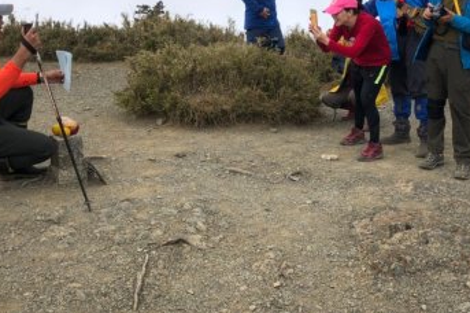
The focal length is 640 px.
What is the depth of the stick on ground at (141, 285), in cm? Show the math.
Endpoints: (147, 253), (133, 310)
Actual span ~ 32.9 cm
Span in the image = sqrt((147 - 133)**2 + (310 - 253)**2) = 59 px
Distance = focal length * actual span / span in the image = 640 * 32.9 / 59 = 356.9 cm
